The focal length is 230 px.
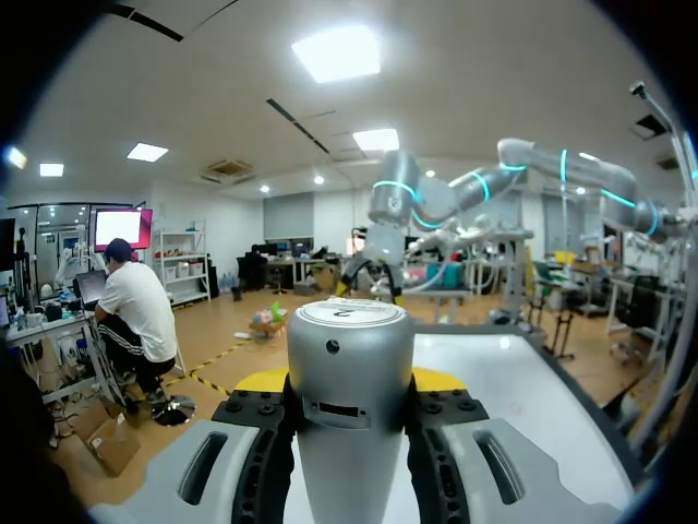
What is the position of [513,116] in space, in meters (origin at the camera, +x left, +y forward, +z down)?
(-1.887, 1.801, -1.836)

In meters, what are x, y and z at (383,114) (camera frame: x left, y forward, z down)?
(-0.340, 2.288, -1.860)

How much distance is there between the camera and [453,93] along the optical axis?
1.702m

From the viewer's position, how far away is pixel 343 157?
3.724 meters

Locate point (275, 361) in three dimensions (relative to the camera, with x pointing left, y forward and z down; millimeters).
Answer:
(746, 1964, 861)

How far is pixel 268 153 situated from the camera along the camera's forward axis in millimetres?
3211

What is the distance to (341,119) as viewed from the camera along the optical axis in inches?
95.57

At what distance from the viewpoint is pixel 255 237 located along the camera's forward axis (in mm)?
5730

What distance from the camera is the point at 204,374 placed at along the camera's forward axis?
5.116ft

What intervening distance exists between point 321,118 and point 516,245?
2.607m

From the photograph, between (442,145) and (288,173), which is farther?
(288,173)

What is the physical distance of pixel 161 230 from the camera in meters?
3.112

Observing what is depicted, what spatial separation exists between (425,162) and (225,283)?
501.1 centimetres

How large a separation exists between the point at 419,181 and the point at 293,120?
2.598m

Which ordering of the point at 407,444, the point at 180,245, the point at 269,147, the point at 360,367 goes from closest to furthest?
1. the point at 360,367
2. the point at 407,444
3. the point at 269,147
4. the point at 180,245

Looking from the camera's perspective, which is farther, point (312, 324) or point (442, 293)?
point (442, 293)

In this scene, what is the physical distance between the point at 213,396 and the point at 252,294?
3.817m

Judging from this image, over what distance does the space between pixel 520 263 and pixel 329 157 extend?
3.343 m

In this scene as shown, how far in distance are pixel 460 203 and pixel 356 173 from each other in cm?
424.6

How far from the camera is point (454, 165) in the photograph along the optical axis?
3.695 m

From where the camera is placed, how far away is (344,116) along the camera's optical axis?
7.678 feet

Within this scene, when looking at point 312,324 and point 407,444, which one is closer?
point 312,324

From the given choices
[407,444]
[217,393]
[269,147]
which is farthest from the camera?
[269,147]
